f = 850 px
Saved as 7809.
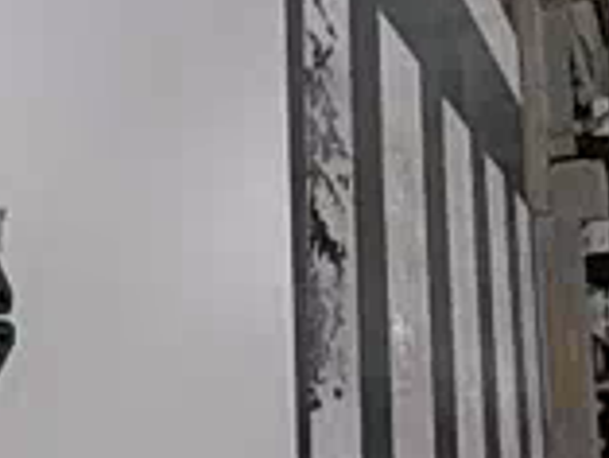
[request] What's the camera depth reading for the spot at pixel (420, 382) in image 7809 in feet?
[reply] 11
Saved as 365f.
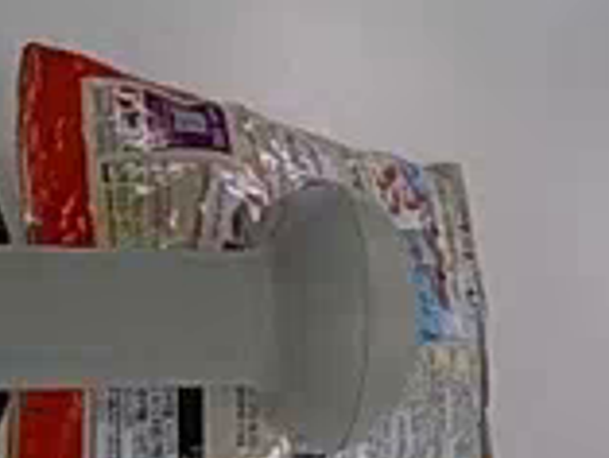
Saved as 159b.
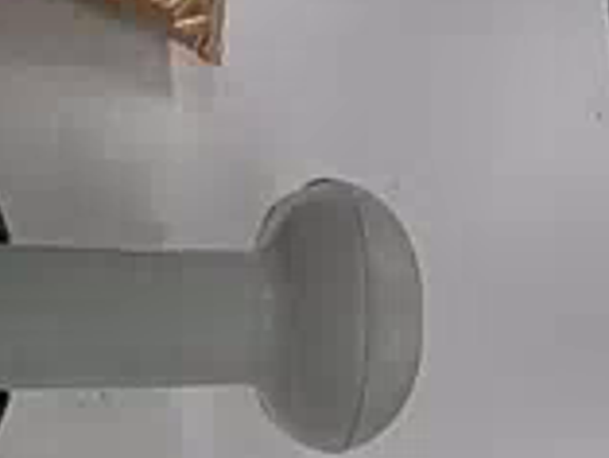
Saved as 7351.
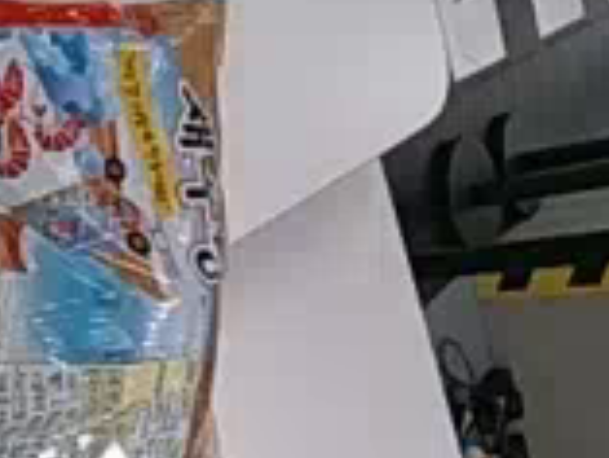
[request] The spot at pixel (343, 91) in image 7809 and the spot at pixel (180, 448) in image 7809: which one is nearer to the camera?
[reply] spot at pixel (180, 448) in image 7809
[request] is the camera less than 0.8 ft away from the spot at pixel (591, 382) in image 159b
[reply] No
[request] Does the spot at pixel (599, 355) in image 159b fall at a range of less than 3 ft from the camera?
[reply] Yes
